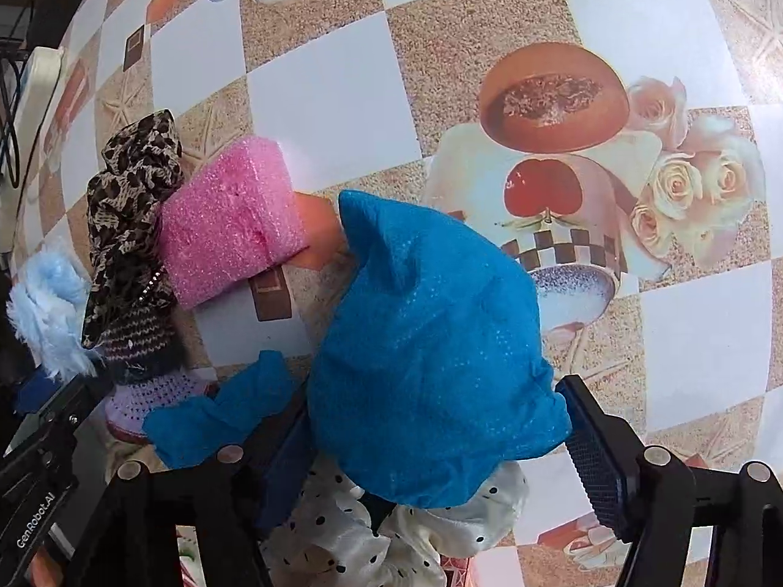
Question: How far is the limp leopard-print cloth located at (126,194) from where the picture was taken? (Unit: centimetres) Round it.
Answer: About 10cm from the camera.

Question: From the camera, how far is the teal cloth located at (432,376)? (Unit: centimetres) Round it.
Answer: It's about 8cm away.

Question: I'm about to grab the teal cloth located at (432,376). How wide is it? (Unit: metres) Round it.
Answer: Something like 0.06m.

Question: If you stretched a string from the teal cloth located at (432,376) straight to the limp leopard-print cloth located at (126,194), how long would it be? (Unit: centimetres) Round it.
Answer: Around 13cm, point to point.

